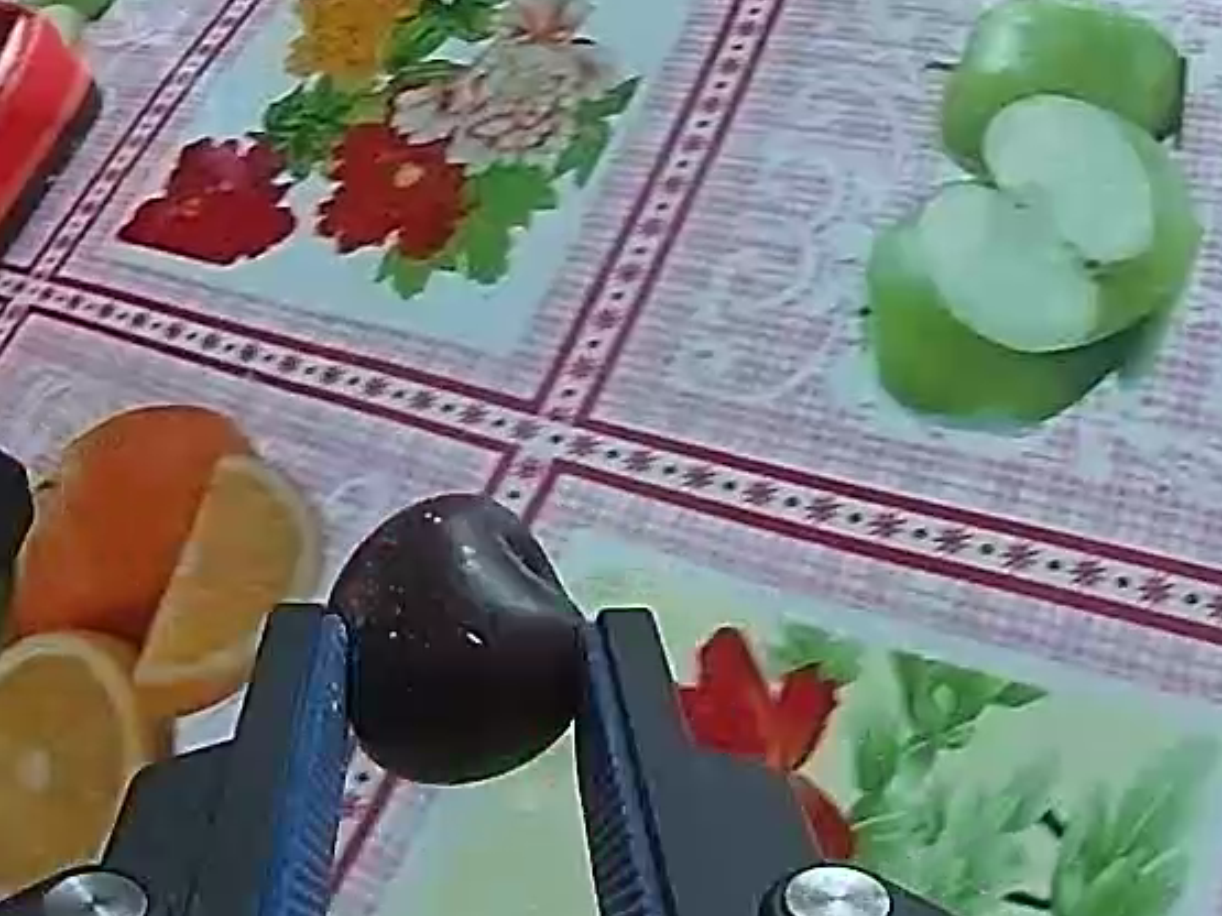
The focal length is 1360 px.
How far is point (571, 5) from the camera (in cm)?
26.1
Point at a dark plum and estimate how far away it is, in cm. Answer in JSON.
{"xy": [450, 641], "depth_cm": 12.2}
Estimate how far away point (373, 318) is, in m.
0.231
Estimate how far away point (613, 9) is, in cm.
25.6
